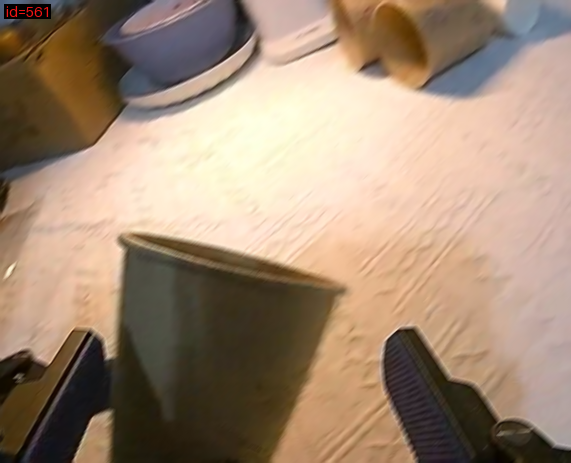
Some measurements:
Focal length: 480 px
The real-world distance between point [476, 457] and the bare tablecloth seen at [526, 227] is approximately 7.6 inches.
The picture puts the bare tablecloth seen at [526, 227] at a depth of 9.3 inches.
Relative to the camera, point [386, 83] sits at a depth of 15.1 inches.
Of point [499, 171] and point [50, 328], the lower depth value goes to point [499, 171].
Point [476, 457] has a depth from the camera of 2.8 inches.
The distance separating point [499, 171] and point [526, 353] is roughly 4.8 inches.
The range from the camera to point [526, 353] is 7.5 inches.
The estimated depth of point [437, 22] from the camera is 13.0 inches.
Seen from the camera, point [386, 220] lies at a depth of 11.0 inches.
